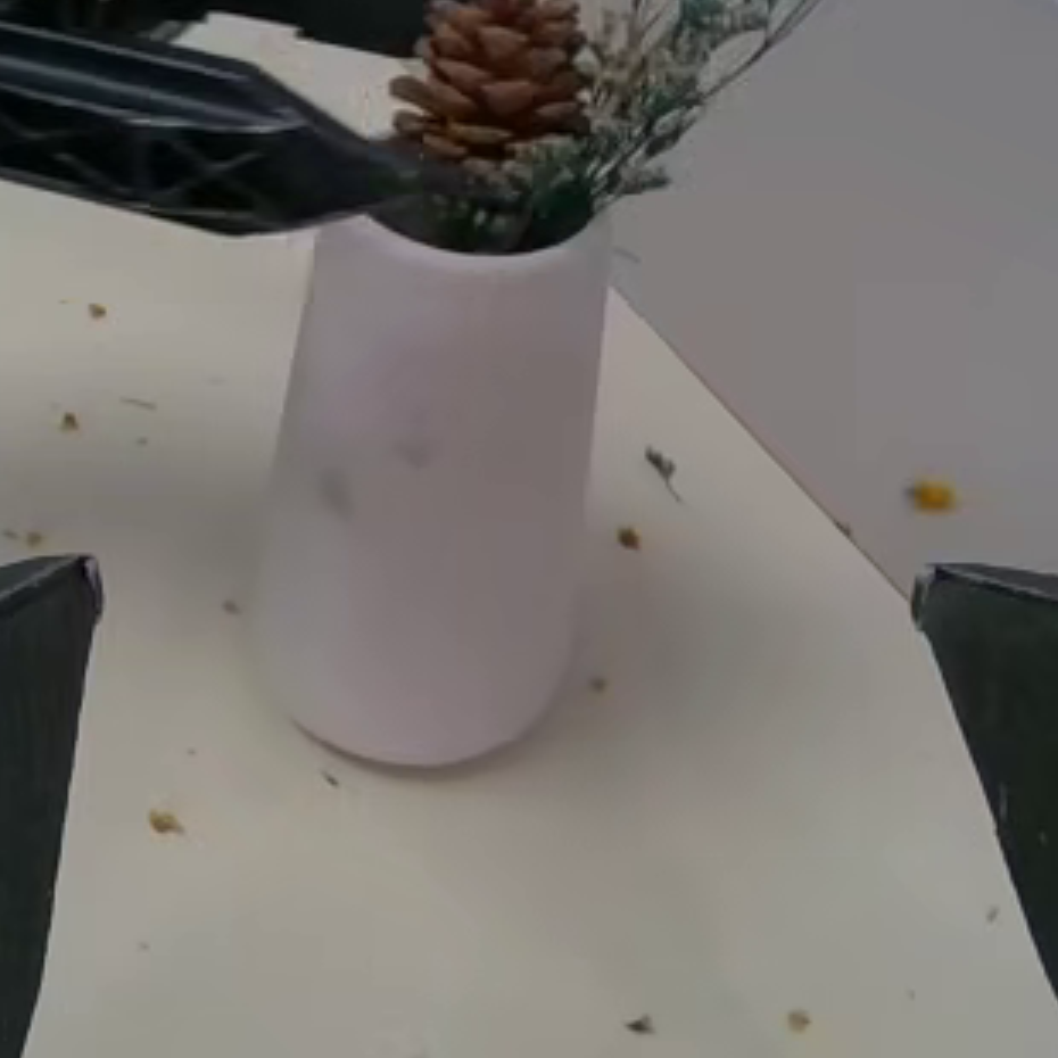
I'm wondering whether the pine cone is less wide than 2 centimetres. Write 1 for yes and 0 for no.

0

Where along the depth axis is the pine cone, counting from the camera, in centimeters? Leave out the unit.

24.5

